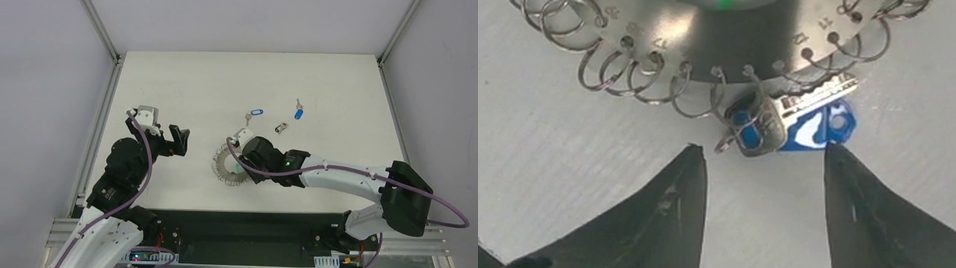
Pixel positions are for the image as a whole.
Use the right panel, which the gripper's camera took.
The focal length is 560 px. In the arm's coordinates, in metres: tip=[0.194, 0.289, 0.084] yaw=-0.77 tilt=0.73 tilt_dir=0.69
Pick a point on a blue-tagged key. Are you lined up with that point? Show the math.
Blue-tagged key: pixel (797, 118)
Spot straight below the gripper: (750, 110)
Offset right in the picture ≈ 0.018 m
Offset up in the picture ≈ -0.005 m
Picture right, in the arm's axes = (cos(yaw), sin(yaw)) = (cos(-0.77), sin(-0.77)) = (0.718, -0.696)
Picture up, in the arm's axes = (-sin(yaw), cos(yaw)) = (0.696, 0.718)
Move = offset right × picture right + offset up × picture up = 0.018 × (0.718, -0.696) + (-0.005) × (0.696, 0.718) = (0.009, -0.016) m
New position = tip + move = (0.194, 0.289) + (0.009, -0.016) = (0.203, 0.273) m
Distance to move = √(0.009² + (-0.016)²) = 0.018 m
Lined up (within 0.02 m)? 0.018 < 0.02, so yes
